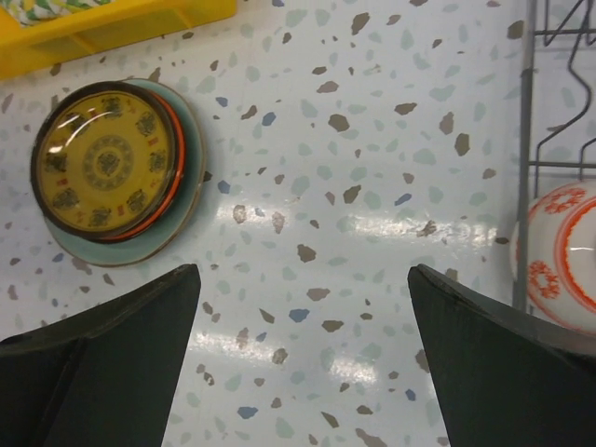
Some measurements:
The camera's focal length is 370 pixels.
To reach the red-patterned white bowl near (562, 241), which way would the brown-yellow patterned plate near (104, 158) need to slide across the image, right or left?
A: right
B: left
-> A
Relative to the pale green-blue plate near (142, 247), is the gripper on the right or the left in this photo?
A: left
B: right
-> B
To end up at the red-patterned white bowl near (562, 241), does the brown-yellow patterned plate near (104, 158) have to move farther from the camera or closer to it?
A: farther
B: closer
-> B
